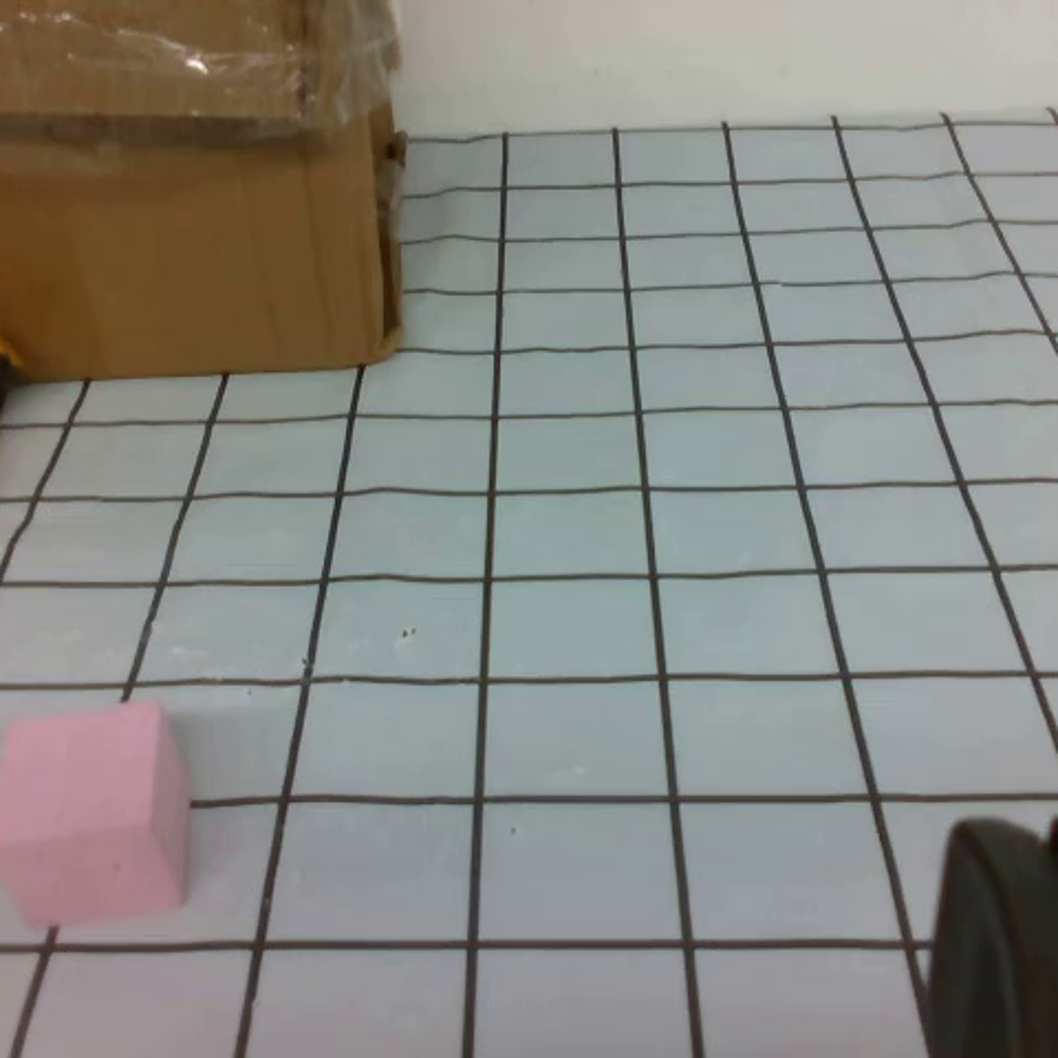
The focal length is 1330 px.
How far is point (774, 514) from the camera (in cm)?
42.6
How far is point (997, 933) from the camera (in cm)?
9.9
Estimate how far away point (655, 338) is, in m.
0.501
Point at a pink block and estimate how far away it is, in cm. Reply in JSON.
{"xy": [91, 803], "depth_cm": 30.4}
